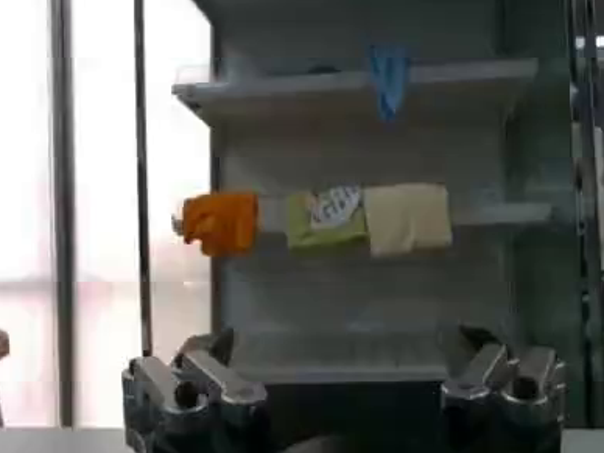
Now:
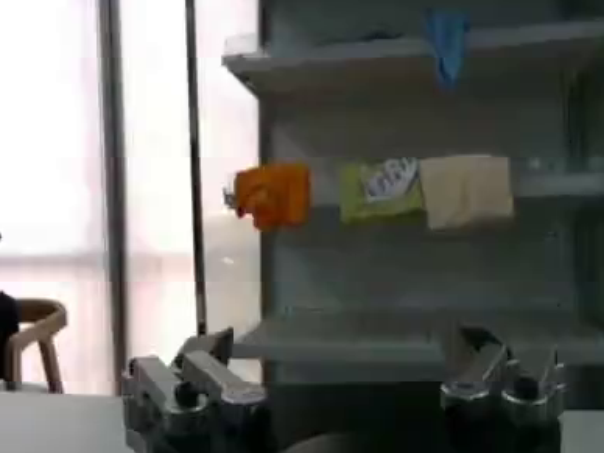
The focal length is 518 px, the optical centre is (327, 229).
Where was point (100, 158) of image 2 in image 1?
[49, 182]
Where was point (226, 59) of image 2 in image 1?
[177, 88]
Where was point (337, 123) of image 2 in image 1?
[287, 152]
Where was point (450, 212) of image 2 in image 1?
[392, 239]
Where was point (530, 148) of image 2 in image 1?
[469, 179]
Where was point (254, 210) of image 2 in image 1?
[202, 237]
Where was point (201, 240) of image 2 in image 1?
[148, 267]
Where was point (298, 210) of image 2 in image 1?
[245, 237]
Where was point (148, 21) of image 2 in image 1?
[101, 47]
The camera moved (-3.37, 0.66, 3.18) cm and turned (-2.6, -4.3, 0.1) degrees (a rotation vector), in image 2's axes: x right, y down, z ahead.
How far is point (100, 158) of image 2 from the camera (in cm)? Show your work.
Same point in image 1: (49, 182)
Lens distortion: small
Corrected for the turn = (49, 182) rotated by (2.6, 4.3, -0.1) degrees = (96, 161)
Shift in x = 96 - 100 = -4 px, too small to triangulate
Depth: about 202.7 cm
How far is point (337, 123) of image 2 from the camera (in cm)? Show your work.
Same point in image 1: (287, 152)
Lens distortion: small
Corrected for the turn = (287, 152) rotated by (2.6, 4.3, -0.1) degrees = (326, 128)
Shift in x = 326 - 337 = -11 px
Pixels from centre = 326 - 327 = -1 px
Depth = (focal length * move right - pixels from centre * move ahead) / shift = (518 * (-3.37) - (-1) * 3.18) / (-11) = (-1745.66 - (-3.18)) / (-11) = -1742.48 / (-11) = 158.4 cm
